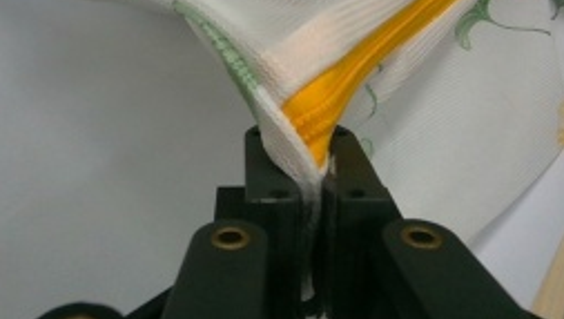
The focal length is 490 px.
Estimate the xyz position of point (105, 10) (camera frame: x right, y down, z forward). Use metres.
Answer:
(-0.073, -0.062, 0.192)

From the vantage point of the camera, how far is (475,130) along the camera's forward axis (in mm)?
222

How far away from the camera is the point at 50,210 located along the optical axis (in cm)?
14.6

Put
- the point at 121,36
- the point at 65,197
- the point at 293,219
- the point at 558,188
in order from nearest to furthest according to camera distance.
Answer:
the point at 293,219 < the point at 65,197 < the point at 121,36 < the point at 558,188

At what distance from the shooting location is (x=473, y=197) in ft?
0.672

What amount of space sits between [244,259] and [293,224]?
1.6cm

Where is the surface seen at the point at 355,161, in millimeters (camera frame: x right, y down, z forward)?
(14, 0, 93)

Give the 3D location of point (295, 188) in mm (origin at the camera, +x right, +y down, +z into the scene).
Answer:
(2, 5, 85)

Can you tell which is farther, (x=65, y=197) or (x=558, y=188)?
(x=558, y=188)

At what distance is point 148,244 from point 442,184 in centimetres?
12.0

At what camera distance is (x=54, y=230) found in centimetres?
14.4

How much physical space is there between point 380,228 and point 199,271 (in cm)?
3.1

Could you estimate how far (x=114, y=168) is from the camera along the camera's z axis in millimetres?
160

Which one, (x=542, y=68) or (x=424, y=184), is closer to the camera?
(x=424, y=184)

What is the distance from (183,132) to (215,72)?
0.033m

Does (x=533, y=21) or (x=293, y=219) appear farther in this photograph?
(x=533, y=21)

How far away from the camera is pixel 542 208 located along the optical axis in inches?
8.58

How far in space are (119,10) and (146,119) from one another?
2.19 inches

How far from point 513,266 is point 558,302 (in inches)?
1.25

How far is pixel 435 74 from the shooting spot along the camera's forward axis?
224 mm

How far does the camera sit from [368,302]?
0.081 m

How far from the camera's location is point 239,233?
0.073 metres

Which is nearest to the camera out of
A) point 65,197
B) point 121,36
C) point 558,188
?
point 65,197
